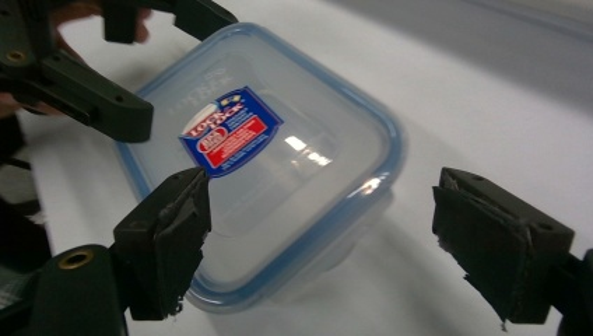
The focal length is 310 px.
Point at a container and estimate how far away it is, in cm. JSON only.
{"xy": [293, 140], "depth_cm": 11.2}
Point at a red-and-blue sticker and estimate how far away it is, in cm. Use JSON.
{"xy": [230, 132], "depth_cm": 12.1}
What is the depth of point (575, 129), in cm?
14.1
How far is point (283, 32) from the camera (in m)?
0.226
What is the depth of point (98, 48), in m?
0.278
